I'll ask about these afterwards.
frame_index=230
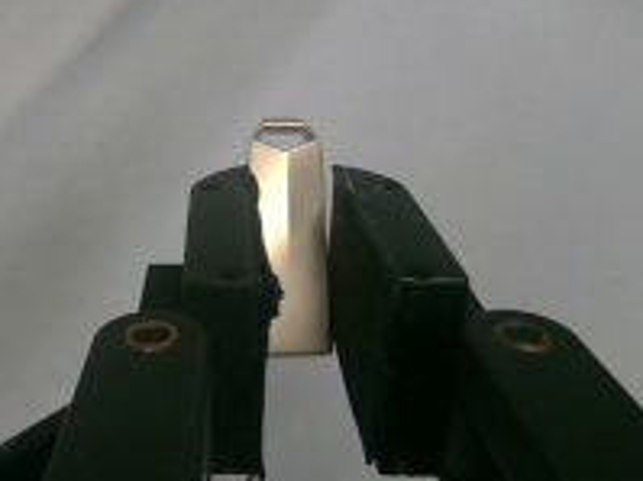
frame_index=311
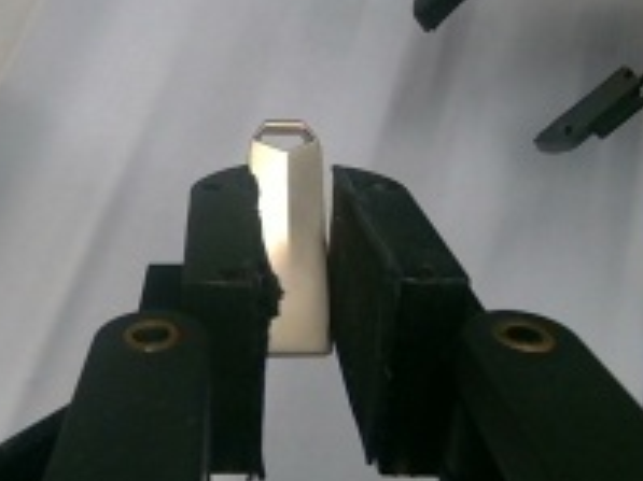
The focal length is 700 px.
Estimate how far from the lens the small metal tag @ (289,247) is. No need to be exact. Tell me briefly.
Estimated at 10 cm.

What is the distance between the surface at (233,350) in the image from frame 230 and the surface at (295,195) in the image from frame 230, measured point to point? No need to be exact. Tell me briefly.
3 cm or so.

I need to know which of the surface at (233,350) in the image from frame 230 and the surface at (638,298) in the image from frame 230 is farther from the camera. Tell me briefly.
Probably the surface at (638,298) in the image from frame 230.

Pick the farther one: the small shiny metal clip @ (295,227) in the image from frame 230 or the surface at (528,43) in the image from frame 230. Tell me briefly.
The surface at (528,43) in the image from frame 230 is the more distant one.

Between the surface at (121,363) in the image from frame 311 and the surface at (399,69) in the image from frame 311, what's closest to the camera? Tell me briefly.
The surface at (121,363) in the image from frame 311.

